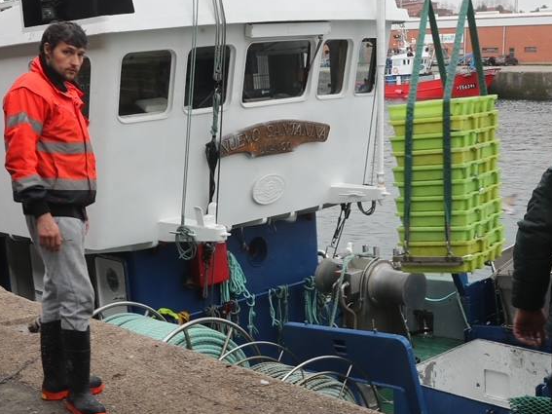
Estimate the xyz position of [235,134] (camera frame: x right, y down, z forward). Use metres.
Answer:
(-0.34, -0.59, 7.58)

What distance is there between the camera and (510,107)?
45840mm

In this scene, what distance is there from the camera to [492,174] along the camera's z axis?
24.0 ft

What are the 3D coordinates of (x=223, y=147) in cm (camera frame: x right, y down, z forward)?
(-43, -48, 747)

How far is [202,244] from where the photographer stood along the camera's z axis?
24.8ft

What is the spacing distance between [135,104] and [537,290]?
4.77m

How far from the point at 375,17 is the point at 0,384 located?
5.12m

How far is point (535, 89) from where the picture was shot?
49.4m

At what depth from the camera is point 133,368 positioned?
4.69m

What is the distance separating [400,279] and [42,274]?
3170 millimetres

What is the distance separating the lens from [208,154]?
7.37m

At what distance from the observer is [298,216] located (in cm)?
858

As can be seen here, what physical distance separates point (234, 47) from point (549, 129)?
28.6 metres

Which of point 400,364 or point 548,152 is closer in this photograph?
point 400,364

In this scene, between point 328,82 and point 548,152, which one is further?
point 548,152

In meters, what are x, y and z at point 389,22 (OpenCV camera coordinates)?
(1.09, -1.76, 8.85)

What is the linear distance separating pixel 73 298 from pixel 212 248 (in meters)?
3.61

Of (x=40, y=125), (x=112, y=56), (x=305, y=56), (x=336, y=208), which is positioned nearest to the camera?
(x=40, y=125)

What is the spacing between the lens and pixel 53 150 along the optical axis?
3.99 m

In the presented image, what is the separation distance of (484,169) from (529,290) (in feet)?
14.8

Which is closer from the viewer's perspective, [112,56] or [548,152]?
[112,56]

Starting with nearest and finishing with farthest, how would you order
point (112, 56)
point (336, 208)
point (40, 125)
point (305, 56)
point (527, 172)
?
point (40, 125) < point (112, 56) < point (305, 56) < point (336, 208) < point (527, 172)

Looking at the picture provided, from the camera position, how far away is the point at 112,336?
5270 millimetres
